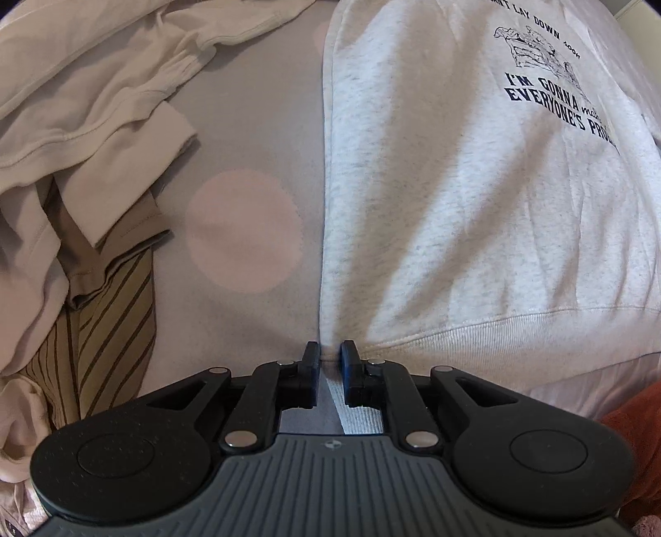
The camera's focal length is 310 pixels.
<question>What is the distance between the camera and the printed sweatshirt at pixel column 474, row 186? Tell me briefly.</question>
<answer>About 167 mm from the camera.</answer>
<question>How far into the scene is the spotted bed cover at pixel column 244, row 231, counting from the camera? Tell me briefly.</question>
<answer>Looks like 171 mm.</answer>
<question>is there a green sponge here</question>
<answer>No.</answer>
